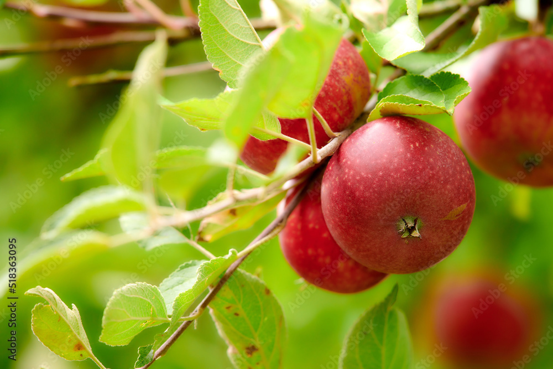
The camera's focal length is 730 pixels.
width of the ripe red apple at (398, 195): 3 inches
which farther the leaf with brown spot at (235, 219) or the green leaf at (137, 120): the leaf with brown spot
camera-to-ripe red apple at (398, 195) distance: 13 inches
